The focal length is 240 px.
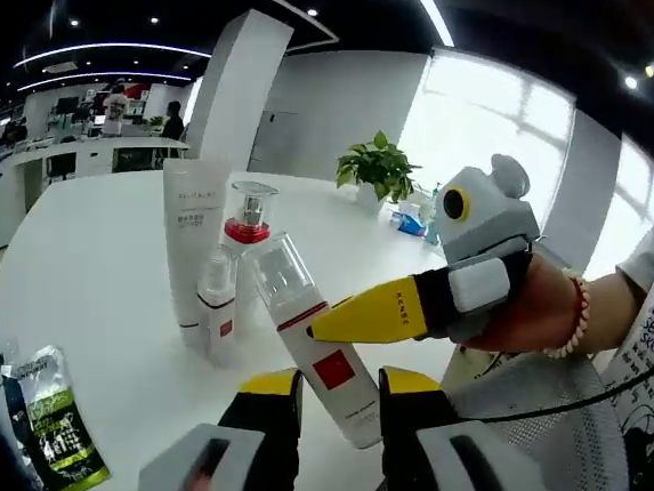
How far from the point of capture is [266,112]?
322.4cm

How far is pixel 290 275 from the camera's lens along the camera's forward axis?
0.111m

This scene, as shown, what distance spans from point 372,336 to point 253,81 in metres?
2.977

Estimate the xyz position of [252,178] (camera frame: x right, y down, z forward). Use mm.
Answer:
(-351, -317, 1074)

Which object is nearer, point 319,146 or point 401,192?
point 401,192

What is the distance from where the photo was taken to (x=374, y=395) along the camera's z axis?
0.095m

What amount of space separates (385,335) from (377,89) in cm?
290.9

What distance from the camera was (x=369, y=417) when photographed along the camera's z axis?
0.092 metres

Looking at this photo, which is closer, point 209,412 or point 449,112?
point 209,412

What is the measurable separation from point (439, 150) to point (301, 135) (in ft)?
5.703

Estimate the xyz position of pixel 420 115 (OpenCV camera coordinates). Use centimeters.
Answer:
(97.3, -139.2, 215.8)

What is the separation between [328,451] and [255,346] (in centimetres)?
14.0

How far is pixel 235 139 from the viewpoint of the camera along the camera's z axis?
2.464 metres

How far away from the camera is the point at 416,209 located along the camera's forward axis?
1.056 meters

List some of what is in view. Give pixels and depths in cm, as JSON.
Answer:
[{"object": "tube", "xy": [192, 235], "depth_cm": 17.1}, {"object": "bottle", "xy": [315, 346], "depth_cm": 10.0}]

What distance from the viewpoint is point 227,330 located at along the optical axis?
7.70 inches

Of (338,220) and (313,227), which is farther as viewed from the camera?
(338,220)

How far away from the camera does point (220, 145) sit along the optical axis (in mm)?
2363
